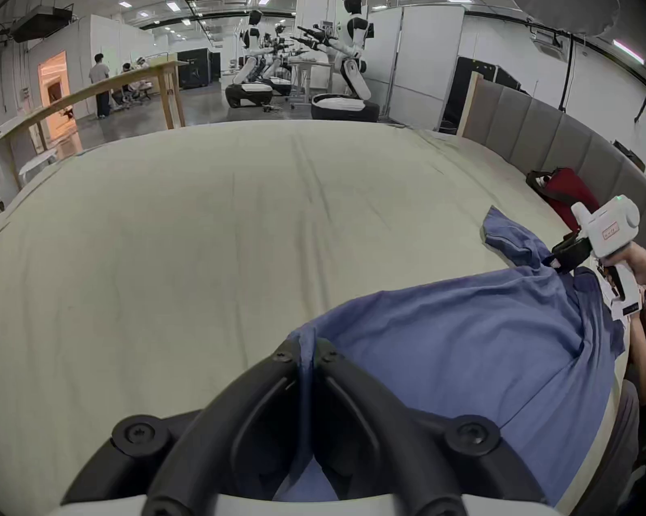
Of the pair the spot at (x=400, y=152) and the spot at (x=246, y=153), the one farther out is the spot at (x=400, y=152).
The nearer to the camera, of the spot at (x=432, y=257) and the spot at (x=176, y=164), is the spot at (x=432, y=257).
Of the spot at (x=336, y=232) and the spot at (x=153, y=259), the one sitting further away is the spot at (x=336, y=232).
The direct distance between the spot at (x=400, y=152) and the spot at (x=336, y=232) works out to 43.3 centimetres.
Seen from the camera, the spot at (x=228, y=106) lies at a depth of 298.9 centimetres.
